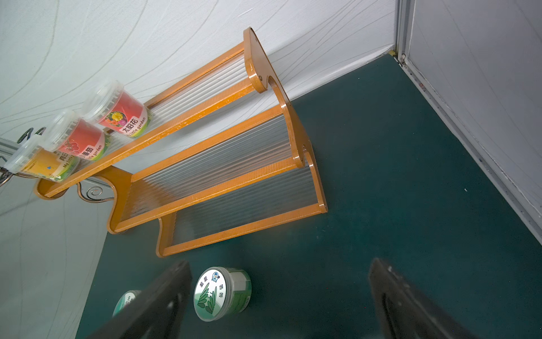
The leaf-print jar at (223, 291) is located 334 millimetres from the end effector's fingertips.
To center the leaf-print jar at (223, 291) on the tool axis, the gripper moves 106 millimetres to the left and 274 millimetres down.
